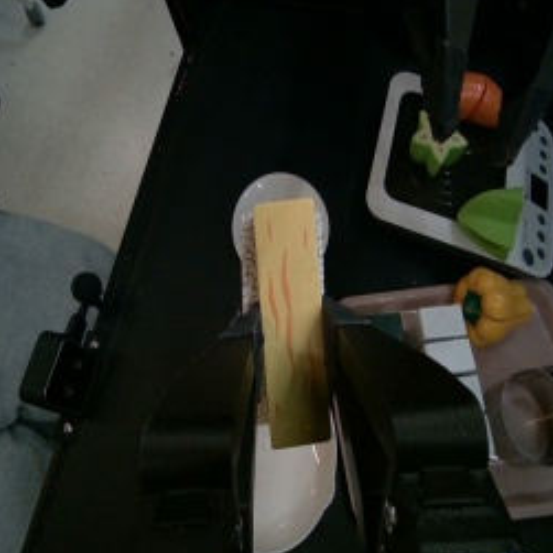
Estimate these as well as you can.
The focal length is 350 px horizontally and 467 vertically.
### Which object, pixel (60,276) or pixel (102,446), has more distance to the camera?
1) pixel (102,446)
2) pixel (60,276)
2) pixel (60,276)

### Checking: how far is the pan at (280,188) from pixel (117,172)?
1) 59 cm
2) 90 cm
2) 90 cm

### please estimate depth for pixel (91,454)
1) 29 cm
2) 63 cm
1) 29 cm

